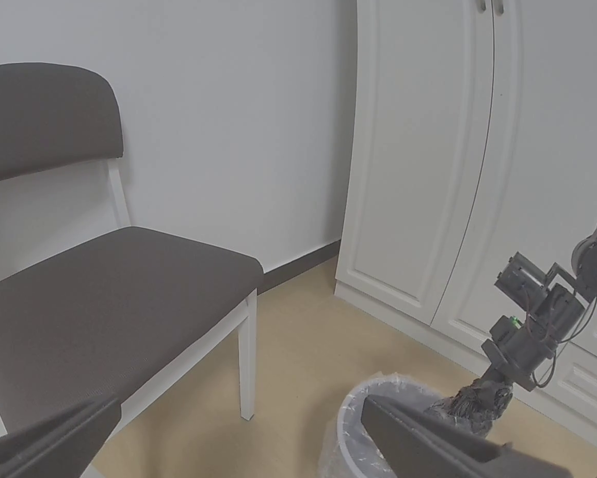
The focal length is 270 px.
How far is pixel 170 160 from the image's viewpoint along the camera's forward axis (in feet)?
2.075

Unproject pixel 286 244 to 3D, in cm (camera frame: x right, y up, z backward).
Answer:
(-4.9, -2.4, -113.3)

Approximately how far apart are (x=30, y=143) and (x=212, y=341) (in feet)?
1.525

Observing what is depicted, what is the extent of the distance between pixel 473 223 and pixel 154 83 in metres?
0.894

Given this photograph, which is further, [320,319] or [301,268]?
[301,268]

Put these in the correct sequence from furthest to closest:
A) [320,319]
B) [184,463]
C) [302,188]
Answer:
[302,188], [320,319], [184,463]

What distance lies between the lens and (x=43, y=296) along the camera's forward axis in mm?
258

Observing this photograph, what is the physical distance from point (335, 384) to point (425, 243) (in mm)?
495

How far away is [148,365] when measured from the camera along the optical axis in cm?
21.0

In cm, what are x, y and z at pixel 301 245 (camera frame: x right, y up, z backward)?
(1.5, -3.0, -122.3)

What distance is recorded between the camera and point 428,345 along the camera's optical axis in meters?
0.876

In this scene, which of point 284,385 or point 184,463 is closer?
point 184,463

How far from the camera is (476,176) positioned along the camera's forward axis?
663 mm

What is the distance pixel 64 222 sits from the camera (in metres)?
0.450

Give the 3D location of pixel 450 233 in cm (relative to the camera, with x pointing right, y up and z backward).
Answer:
(44.1, 2.4, -74.7)

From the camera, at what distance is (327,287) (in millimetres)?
1183

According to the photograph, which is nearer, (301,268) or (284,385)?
(284,385)

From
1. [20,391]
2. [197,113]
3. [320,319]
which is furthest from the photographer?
[320,319]

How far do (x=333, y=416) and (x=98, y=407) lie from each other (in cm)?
69.2

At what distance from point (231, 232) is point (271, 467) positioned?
69.3 centimetres

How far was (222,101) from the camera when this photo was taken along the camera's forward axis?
0.696 metres

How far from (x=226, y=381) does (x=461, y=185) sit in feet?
2.762

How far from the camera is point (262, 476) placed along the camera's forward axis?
0.434 m
